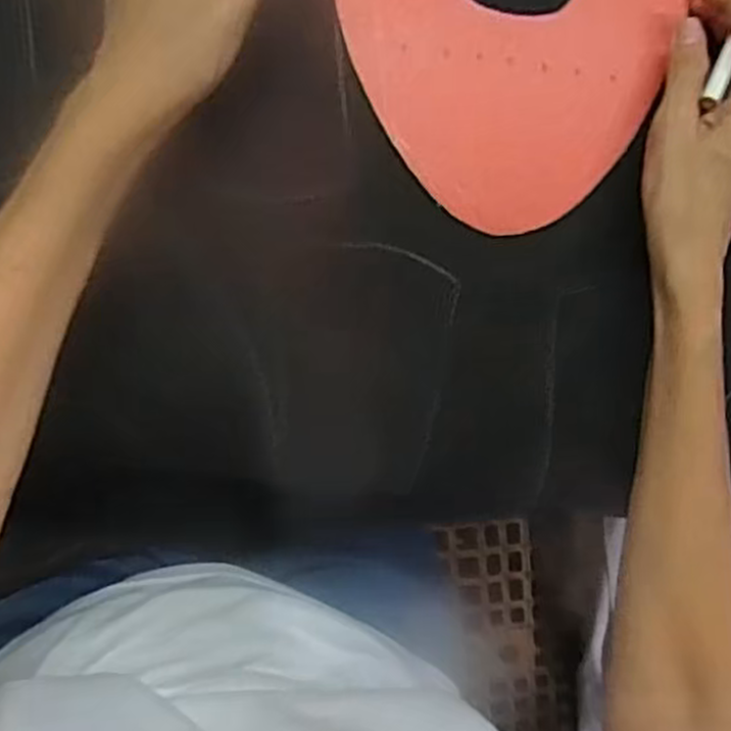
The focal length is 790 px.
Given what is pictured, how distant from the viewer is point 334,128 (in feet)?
1.363

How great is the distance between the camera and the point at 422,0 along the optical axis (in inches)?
16.39

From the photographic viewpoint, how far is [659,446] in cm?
38.1

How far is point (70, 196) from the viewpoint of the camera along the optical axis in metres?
0.329

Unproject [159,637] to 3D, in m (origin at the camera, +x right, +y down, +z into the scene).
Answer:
(-0.110, 0.150, 0.411)

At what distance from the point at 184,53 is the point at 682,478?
0.290 metres

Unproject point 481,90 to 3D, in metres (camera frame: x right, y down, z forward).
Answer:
(0.059, -0.131, 0.417)

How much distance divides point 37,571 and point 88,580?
3.5 cm

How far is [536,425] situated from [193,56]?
0.235 metres

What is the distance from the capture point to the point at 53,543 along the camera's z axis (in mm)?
482

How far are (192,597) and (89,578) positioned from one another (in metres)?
0.079

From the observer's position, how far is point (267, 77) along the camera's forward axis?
1.351 feet

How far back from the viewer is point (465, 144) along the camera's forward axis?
41.5 cm

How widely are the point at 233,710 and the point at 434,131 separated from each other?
298 millimetres

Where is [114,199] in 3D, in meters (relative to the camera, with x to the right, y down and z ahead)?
(-0.102, -0.063, 0.344)

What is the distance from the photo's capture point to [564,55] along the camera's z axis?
423 millimetres

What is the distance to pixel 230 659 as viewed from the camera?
41.2 cm
